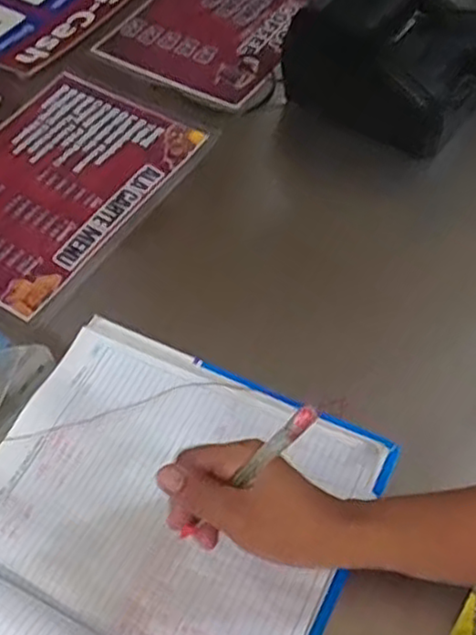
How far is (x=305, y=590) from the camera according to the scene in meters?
0.460

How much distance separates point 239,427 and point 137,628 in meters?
0.160

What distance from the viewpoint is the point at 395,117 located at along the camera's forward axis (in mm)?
685

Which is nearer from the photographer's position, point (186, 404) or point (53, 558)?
point (53, 558)

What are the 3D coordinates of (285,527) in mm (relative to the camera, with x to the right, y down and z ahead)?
(28, 123, 403)

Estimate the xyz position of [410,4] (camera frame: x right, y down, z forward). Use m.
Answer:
(0.169, -0.308, 0.691)

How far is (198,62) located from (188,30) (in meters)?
0.061

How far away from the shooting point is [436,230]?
678mm

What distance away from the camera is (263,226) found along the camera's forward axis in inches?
26.32

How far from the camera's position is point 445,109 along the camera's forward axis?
2.269 feet

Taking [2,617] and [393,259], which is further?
[393,259]

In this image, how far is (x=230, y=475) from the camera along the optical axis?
0.414 m

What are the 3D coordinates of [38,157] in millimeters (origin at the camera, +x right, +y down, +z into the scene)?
(-212, -170, 735)

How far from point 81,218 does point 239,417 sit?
27.5 cm

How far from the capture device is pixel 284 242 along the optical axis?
669 millimetres

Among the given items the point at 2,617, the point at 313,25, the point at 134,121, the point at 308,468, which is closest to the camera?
the point at 2,617

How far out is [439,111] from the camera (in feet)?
2.231

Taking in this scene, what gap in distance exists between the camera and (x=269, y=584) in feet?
1.515

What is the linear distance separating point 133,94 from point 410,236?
0.356 metres

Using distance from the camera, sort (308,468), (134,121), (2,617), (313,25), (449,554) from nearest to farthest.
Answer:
(449,554), (2,617), (308,468), (313,25), (134,121)

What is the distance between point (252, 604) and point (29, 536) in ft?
0.534

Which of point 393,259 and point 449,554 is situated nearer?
point 449,554

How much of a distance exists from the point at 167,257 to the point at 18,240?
14.9cm
